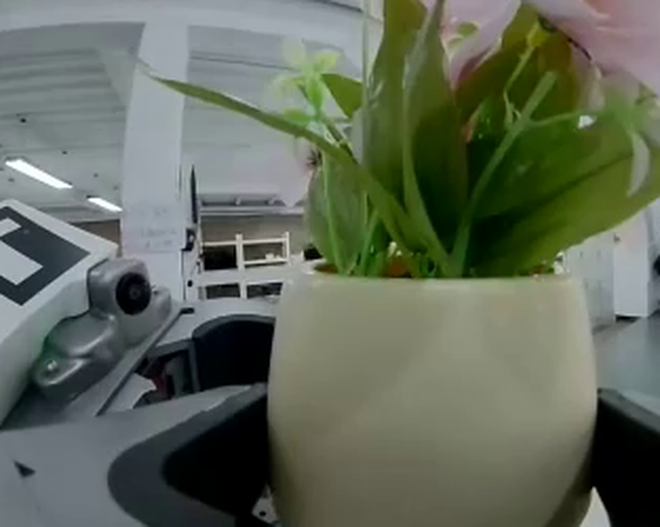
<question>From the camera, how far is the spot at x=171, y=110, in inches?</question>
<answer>55.2 in</answer>
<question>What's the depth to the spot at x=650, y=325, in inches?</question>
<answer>100.9 in</answer>
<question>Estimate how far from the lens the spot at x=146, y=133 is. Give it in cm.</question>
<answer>136.7 cm</answer>
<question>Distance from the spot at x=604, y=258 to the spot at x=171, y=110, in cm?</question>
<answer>502.5 cm</answer>
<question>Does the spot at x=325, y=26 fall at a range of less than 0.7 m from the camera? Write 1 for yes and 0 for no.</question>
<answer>0</answer>
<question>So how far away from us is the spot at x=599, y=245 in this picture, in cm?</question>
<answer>343.0 cm</answer>
